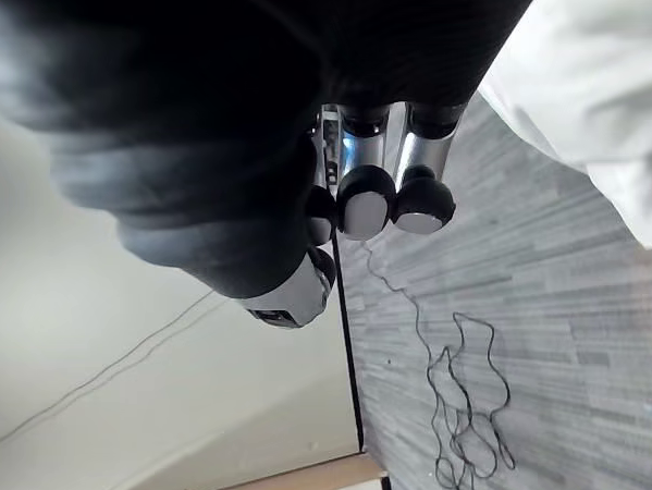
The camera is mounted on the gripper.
What's the distance from my viewpoint to the point at x=203, y=378? Measure in centimetres. Digits only. 197.8
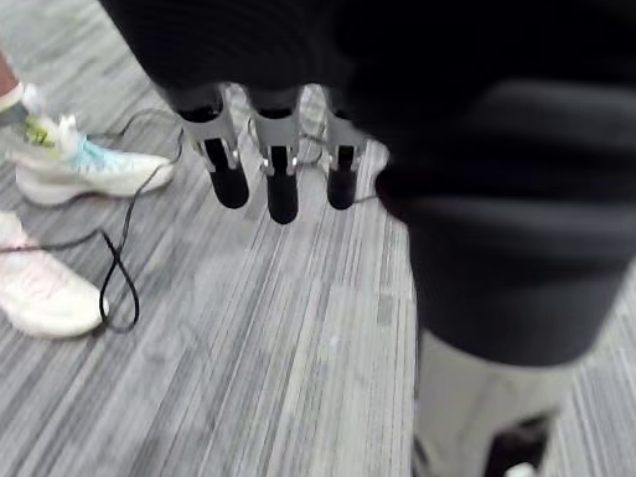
What's the distance from my viewpoint to the point at x=513, y=350? Measure in centimetres. Digits only. 6.9
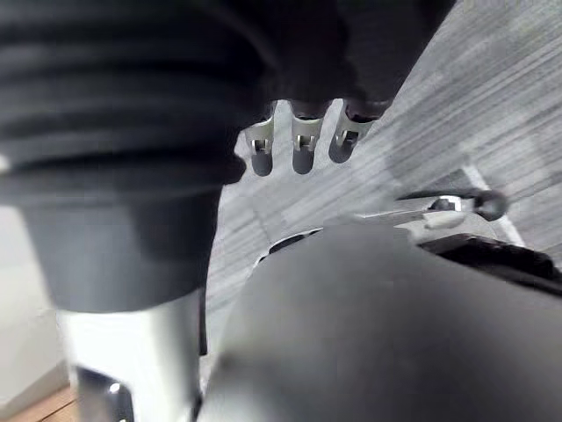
What's the distance from my viewpoint to the point at x=455, y=123? Measure in centimetres. Digits only. 47.0
